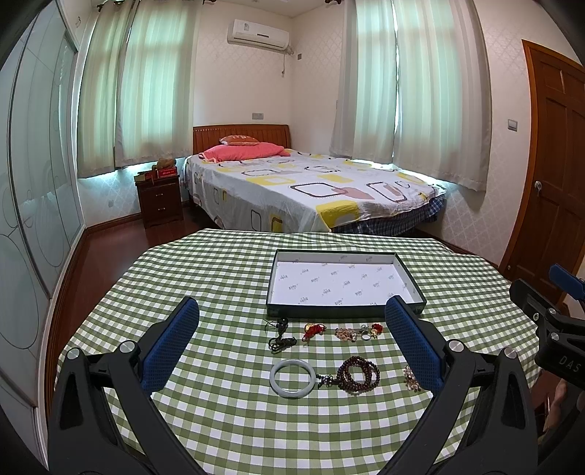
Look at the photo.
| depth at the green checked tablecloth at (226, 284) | 50.0 cm. |
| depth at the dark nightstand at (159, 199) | 193.0 cm. |
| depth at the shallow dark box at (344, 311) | 40.2 cm. |
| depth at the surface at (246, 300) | 45.6 cm. |
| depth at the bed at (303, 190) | 100.1 cm. |
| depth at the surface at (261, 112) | 267.7 cm. |
